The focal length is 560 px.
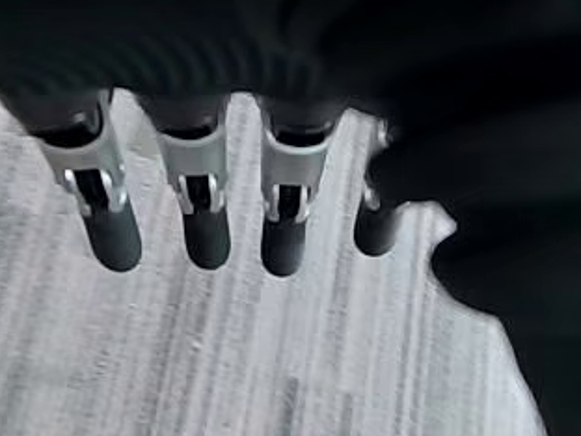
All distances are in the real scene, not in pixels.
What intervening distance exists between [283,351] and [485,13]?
56.0 cm

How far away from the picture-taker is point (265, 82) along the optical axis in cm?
8.6

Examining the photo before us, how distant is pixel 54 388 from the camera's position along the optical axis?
504 millimetres

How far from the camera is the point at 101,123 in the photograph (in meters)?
0.120

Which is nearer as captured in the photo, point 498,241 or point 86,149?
point 498,241

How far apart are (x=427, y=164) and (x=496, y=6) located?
0.018 metres

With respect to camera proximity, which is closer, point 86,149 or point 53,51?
point 53,51

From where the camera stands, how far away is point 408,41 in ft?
0.214

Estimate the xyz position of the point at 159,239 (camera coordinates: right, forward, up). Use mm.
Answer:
(-139, 595, -23)

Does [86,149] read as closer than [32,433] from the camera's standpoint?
Yes

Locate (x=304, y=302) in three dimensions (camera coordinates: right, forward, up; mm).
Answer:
(16, 626, -95)

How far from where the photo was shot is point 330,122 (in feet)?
0.451

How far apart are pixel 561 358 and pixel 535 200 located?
21 millimetres

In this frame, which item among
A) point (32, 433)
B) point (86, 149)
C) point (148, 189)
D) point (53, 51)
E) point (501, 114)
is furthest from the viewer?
point (148, 189)

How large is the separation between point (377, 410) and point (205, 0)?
59.0cm

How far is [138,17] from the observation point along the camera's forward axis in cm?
7.8

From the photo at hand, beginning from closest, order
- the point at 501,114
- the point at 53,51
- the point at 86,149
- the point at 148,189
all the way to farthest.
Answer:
the point at 501,114, the point at 53,51, the point at 86,149, the point at 148,189

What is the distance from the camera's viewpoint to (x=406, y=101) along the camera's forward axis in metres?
0.071

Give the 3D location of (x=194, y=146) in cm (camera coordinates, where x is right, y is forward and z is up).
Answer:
(-2.5, 15.2, 1.8)

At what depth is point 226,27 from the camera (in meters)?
0.077

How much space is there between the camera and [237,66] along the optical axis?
0.084 metres
